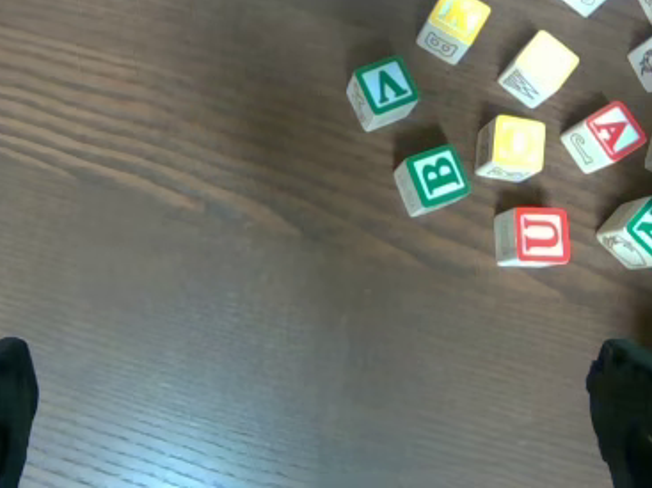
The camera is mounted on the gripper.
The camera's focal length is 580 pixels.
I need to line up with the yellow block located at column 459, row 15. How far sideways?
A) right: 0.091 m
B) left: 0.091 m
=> A) right: 0.091 m
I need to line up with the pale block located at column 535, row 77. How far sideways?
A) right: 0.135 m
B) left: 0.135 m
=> A) right: 0.135 m
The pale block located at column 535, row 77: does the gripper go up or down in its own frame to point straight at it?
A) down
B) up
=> A) down
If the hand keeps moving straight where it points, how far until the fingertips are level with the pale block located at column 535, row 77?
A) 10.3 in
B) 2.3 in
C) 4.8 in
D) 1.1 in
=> A) 10.3 in
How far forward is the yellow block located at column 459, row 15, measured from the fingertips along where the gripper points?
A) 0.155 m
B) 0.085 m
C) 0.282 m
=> C) 0.282 m
